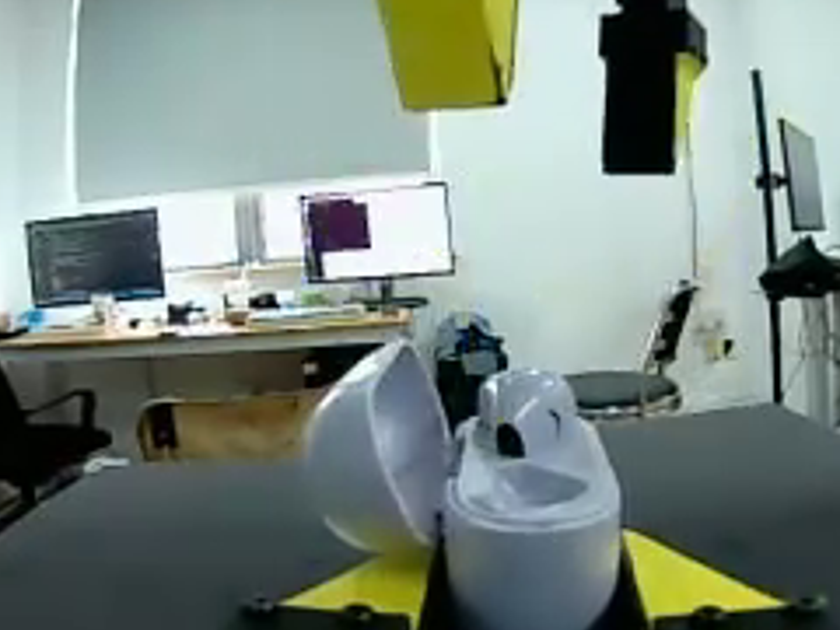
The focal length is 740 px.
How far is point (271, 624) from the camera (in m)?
0.084
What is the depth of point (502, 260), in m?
2.902
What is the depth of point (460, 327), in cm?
263.0
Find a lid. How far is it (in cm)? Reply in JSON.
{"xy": [376, 442], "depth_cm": 10.7}
